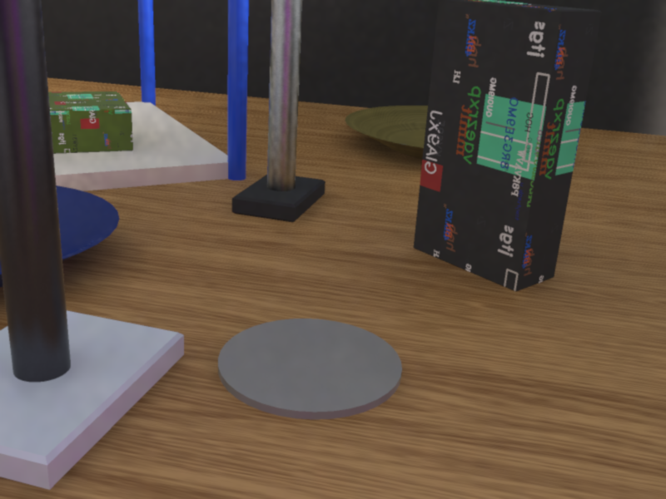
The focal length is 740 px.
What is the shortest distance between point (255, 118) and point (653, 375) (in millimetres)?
656

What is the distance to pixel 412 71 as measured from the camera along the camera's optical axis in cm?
107.4

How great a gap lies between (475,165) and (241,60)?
0.843 feet

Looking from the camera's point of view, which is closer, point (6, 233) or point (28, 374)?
point (6, 233)

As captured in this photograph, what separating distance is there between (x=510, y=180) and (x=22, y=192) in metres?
0.29

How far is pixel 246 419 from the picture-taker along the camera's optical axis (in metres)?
0.33

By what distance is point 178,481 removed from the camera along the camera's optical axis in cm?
28.6

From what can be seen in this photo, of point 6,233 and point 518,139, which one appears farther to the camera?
point 518,139

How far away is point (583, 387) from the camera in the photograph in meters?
0.37

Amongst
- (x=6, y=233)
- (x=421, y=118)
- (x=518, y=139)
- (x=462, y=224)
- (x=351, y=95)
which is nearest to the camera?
(x=6, y=233)

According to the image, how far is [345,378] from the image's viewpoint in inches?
14.00

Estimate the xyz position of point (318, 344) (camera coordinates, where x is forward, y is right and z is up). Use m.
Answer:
(0.386, -0.008, -0.050)

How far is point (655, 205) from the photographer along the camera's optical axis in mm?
677

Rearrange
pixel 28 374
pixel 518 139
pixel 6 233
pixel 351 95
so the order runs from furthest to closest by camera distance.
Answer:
pixel 351 95
pixel 518 139
pixel 28 374
pixel 6 233

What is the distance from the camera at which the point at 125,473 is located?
28.8 centimetres

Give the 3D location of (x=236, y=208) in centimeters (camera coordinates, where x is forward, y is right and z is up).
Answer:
(58.2, -7.6, 3.2)

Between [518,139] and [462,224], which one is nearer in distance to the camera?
[518,139]

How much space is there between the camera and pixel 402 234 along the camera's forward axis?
22.15 inches

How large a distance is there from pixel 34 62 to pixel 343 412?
192 millimetres

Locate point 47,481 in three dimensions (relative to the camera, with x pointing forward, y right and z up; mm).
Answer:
(273, -105, -86)

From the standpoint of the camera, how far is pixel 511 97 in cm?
44.7

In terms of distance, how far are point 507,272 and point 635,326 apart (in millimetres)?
83

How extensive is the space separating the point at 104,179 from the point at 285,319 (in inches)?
11.35
